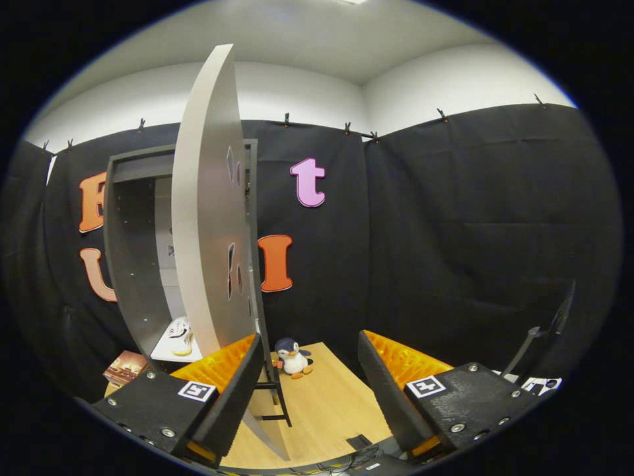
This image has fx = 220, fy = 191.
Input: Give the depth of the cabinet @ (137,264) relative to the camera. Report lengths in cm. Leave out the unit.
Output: 44.0
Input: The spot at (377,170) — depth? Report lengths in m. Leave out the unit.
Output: 1.061
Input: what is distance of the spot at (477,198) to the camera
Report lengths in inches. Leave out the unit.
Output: 25.1
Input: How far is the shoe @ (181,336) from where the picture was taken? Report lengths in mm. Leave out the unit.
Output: 443
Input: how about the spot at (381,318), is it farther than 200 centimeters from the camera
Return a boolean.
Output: False
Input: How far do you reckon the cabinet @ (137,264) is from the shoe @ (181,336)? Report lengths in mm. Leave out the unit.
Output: 257
